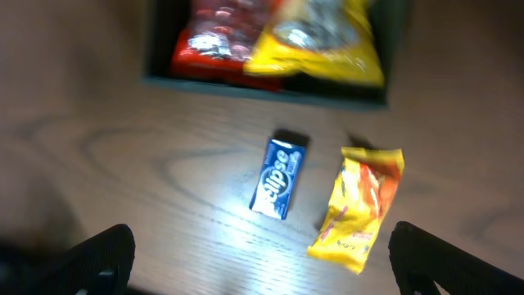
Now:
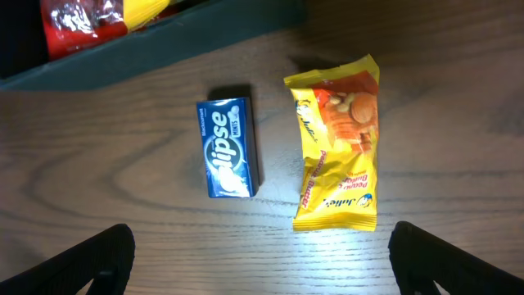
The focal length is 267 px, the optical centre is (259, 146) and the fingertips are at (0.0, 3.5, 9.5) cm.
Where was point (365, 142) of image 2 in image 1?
[381, 210]
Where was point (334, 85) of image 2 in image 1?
[373, 164]
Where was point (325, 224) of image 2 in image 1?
[329, 257]
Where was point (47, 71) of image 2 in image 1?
[185, 87]
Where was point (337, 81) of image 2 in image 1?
[376, 162]
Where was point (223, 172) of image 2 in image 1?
[269, 195]
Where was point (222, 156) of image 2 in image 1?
[273, 183]
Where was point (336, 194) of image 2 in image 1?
[347, 239]
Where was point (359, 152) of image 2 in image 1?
[375, 216]
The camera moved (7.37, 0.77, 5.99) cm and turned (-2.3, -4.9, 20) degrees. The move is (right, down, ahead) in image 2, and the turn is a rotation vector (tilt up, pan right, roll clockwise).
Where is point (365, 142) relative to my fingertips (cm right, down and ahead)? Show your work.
Same point in image 1: (381, 210)
Lens distortion: small
With the camera's turn undone = (381, 210) rotated by (2.3, 4.9, -20) degrees = (422, 150)
Disparity in x = 422 − 365 = 57 px
Pixels from centre = 422 − 259 = 163 px
Depth = (focal length × move right − pixels from centre × move ahead) / disparity = (267 × 7.37 − 163 × 5.99) / 57 = (1967.79 − 976.37) / 57 = 991.42 / 57 = 17.4 cm
Right of the camera = (x − centre x) × depth / focal length = (365 − 259) × 17.4 / 267 = 6.9 cm
Down from the camera = (y − centre y) × depth / focal length = (142 − 146) × 17.4 / 267 = -0.3 cm
From the fingertips = (right, down, depth) − fingertips = (6.9, -0.3, 17.4) − (0.0, 3.5, 9.5) = (6.9, -3.8, 7.9) cm
Would the fingertips close on that exact spot? no
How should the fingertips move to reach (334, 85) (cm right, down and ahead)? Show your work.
Same point in image 1: (373, 164)
Lens distortion: small
With the camera's turn undone = (373, 164) rotated by (2.3, 4.9, -20) degrees = (398, 108)
Disparity in x = 398 − 334 = 64 px
Pixels from centre = 398 − 259 = 139 px
Depth = (focal length × move right − pixels from centre × move ahead) / disparity = (267 × 7.37 − 139 × 5.99) / 64 = (1967.79 − 832.61) / 64 = 1135.18 / 64 = 17.7 cm
Right of the camera = (x − centre x) × depth / focal length = (334 − 259) × 17.7 / 267 = 5.0 cm
Down from the camera = (y − centre y) × depth / focal length = (85 − 146) × 17.7 / 267 = -4.0 cm
From the fingertips = (right, down, depth) − fingertips = (5.0, -4.0, 17.7) − (0.0, 3.5, 9.5) = (5.0, -7.5, 8.2) cm
Would the fingertips close on that exact spot? no
